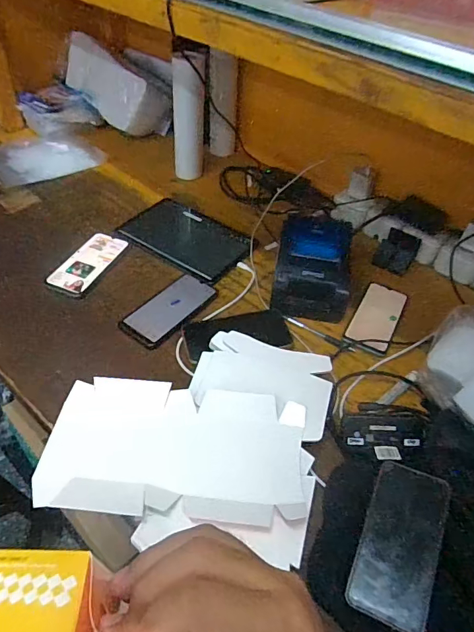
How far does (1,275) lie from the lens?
73.2 cm

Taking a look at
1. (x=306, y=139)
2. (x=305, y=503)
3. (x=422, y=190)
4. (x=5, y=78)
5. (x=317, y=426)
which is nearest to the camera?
(x=305, y=503)

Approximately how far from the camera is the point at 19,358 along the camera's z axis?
0.628m

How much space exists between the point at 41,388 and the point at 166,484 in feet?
0.744

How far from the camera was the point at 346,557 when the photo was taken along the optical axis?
471 mm

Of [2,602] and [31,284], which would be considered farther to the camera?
[31,284]

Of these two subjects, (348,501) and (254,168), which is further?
(254,168)

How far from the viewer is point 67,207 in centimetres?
89.7

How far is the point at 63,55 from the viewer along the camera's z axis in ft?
3.516

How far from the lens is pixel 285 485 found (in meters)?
0.517

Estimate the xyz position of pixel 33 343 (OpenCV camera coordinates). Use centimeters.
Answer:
(-30.5, 4.1, 64.9)

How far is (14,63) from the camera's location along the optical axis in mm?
1023

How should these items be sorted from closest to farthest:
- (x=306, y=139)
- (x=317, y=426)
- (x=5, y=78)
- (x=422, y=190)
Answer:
(x=317, y=426), (x=422, y=190), (x=306, y=139), (x=5, y=78)

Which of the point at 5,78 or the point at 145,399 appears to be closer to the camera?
the point at 145,399

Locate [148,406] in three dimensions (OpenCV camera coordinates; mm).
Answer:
(-118, 121, 577)

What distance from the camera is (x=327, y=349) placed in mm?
692

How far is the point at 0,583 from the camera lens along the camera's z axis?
201 millimetres

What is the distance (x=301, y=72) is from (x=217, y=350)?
374mm

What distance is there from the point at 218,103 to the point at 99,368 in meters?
0.713

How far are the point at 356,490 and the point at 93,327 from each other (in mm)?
446

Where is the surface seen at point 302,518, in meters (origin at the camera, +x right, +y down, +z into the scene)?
(0.075, 0.231, 0.489)

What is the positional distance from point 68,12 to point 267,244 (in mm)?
748

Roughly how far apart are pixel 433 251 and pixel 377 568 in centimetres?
58.8
